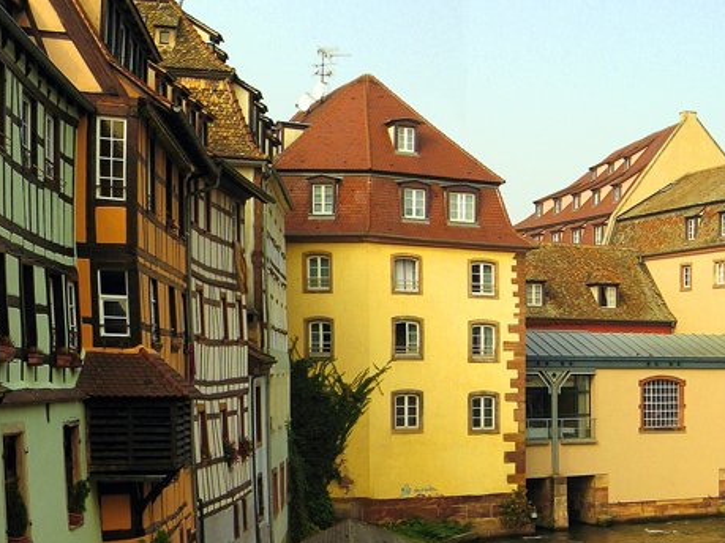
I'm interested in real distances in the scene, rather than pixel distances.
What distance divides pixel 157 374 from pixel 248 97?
16828mm

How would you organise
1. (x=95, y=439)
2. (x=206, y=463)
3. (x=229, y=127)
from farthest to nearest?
(x=229, y=127)
(x=206, y=463)
(x=95, y=439)

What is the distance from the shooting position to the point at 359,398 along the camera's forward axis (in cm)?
4368

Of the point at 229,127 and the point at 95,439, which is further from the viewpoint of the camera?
the point at 229,127

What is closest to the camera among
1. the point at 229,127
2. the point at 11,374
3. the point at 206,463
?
the point at 11,374

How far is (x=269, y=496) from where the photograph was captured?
35807 mm

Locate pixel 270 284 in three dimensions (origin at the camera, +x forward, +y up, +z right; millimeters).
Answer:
(39106, -322, -2071)

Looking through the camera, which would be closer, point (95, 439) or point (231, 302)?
point (95, 439)

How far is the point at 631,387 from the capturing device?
48.9 metres

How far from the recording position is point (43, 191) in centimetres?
2097

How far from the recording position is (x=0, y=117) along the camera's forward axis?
18951mm

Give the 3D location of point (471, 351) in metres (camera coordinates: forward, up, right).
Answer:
(45.82, -2.40, 3.33)

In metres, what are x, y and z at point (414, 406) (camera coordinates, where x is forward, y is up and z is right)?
(45.22, -3.96, 1.64)

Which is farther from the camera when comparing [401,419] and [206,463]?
[401,419]

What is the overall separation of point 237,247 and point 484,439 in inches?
588

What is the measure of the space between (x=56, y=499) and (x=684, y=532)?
98.5ft

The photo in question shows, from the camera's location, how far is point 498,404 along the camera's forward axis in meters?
45.9

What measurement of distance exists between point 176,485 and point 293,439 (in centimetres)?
1675

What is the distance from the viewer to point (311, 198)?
45.7m

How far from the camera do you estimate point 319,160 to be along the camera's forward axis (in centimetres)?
4608

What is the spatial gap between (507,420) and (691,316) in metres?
14.8

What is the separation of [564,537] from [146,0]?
815 inches

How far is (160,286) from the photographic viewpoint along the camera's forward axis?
24664 mm
